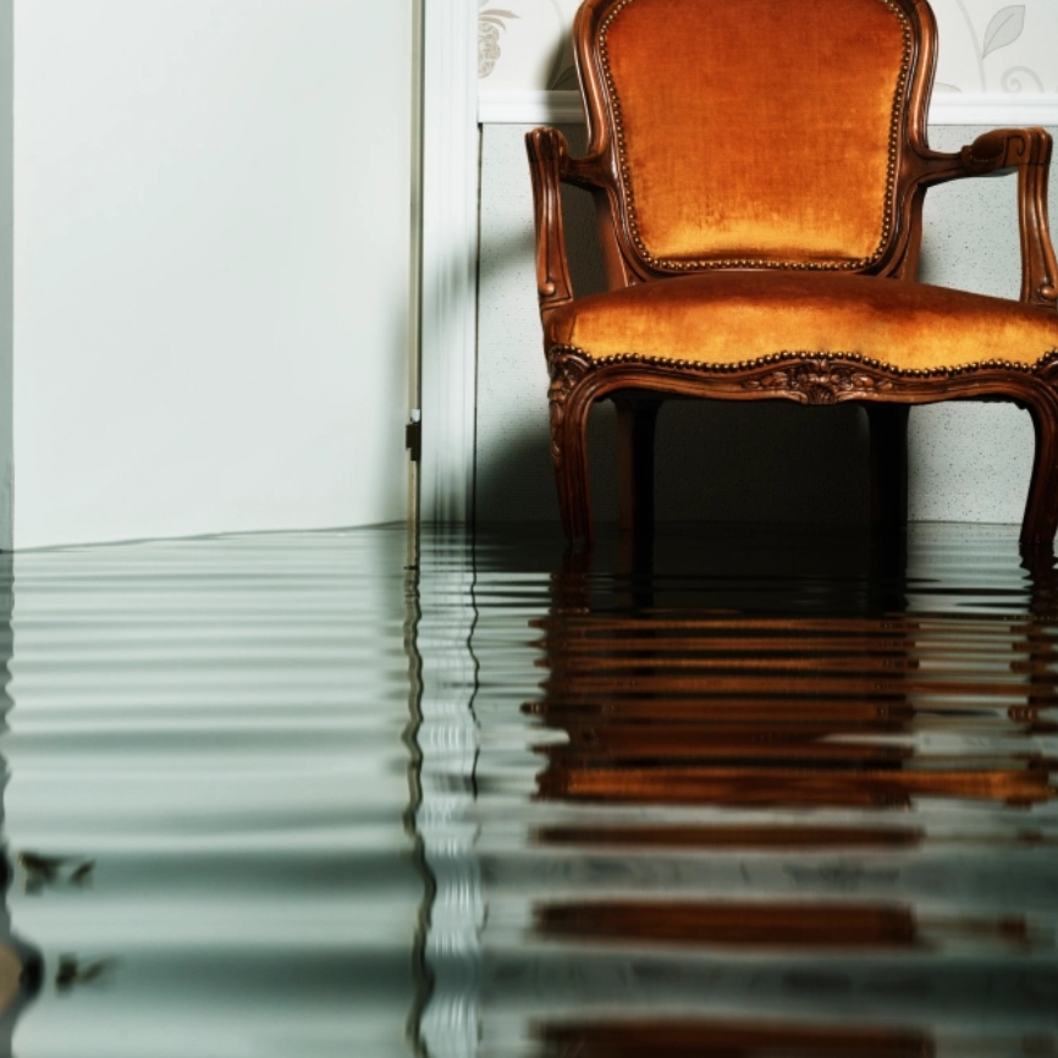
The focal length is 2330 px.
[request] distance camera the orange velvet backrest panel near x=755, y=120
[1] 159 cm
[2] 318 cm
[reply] 2
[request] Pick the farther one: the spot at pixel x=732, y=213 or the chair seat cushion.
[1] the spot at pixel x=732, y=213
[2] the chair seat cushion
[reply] 1
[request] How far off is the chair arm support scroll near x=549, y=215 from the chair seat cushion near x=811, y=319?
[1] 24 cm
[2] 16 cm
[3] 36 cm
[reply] 3
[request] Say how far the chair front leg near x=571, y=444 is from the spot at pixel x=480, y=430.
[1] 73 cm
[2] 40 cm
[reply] 1
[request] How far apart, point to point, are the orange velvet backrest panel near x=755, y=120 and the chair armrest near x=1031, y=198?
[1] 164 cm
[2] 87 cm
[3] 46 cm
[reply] 3
